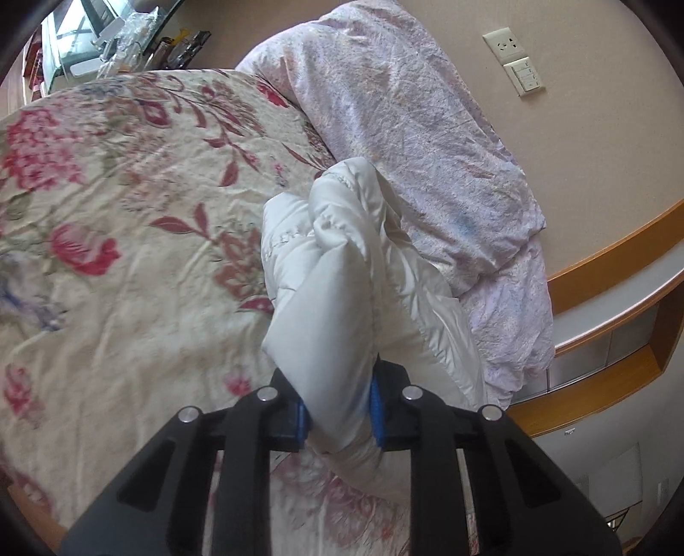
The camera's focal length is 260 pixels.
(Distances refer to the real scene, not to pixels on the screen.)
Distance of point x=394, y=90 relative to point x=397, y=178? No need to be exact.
about 17 cm
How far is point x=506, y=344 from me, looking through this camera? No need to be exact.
about 56 cm
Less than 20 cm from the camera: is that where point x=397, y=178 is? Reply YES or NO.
NO
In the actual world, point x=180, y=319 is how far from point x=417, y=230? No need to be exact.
about 41 cm
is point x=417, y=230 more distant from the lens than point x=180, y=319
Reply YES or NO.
YES
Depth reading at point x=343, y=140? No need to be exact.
about 38 cm
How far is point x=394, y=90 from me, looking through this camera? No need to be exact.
about 37 cm
